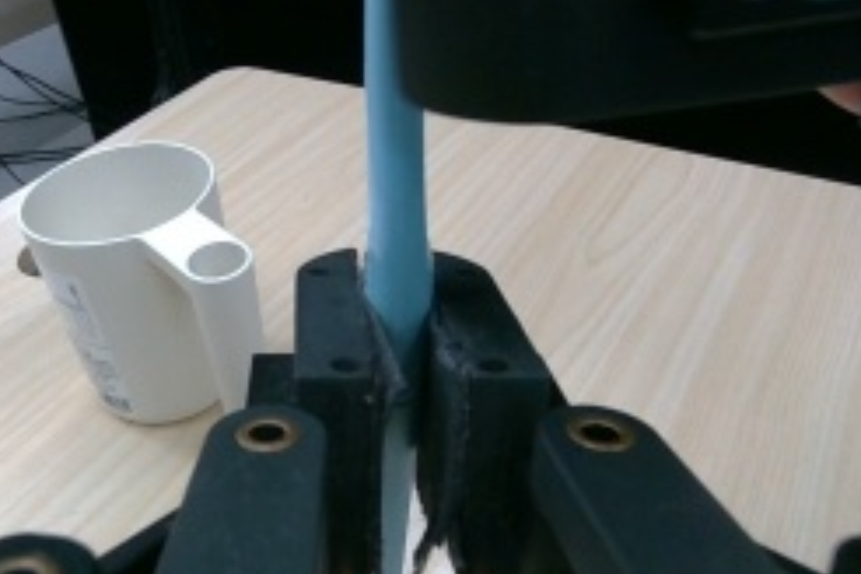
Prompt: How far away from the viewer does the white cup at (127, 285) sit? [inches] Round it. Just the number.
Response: 10

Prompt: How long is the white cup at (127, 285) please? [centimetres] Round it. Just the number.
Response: 12

